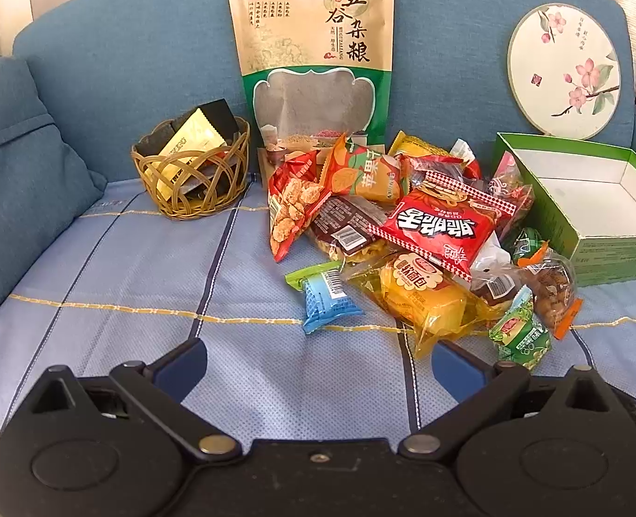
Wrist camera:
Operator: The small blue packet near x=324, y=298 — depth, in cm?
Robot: 25.9 centimeters.
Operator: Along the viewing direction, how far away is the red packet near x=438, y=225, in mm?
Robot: 260 millimeters.
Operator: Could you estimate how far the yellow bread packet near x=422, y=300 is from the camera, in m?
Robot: 0.233 meters.
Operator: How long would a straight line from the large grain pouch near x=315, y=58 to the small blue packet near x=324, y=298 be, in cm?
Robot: 25.5 centimeters.
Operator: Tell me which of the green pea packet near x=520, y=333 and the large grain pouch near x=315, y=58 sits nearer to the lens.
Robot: The green pea packet.
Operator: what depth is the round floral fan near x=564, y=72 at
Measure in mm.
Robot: 335 millimeters.
